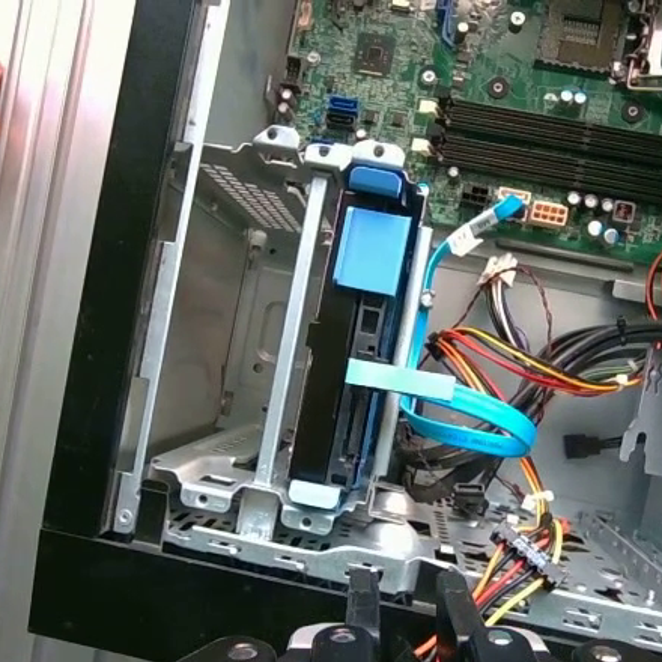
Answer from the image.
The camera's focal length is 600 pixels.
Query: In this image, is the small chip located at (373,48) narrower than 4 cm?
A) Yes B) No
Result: A)
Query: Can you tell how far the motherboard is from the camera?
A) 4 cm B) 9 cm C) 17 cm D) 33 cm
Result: D)
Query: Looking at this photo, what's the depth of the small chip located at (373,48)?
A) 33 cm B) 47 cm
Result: A)
